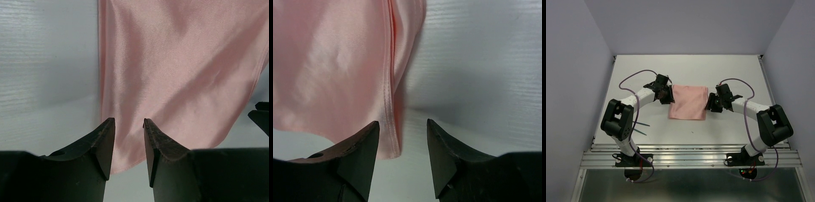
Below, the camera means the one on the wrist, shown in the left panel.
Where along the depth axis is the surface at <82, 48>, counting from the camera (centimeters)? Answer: 15.4 centimeters
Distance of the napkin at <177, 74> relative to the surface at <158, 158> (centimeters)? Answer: 14.7 centimeters
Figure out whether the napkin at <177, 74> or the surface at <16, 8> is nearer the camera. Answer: the surface at <16, 8>
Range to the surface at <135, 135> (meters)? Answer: 0.215 meters
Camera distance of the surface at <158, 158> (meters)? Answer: 0.068 meters
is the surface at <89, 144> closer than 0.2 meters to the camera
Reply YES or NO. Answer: YES
